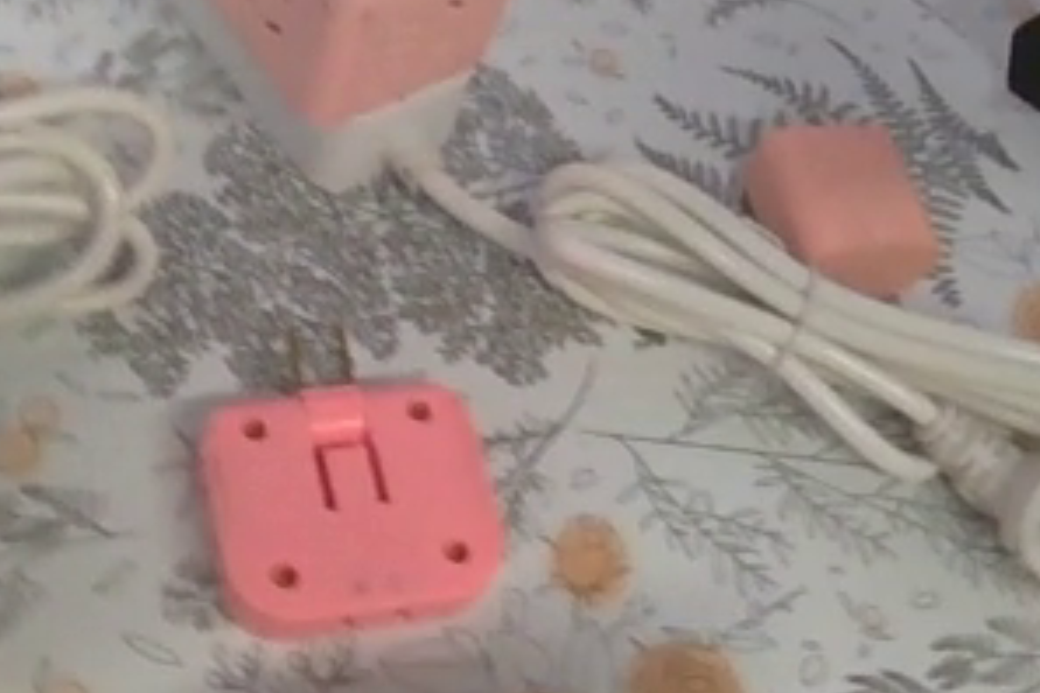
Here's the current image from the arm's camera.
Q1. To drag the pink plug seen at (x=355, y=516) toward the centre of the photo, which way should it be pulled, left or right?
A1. right

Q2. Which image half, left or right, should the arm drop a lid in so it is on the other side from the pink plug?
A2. right

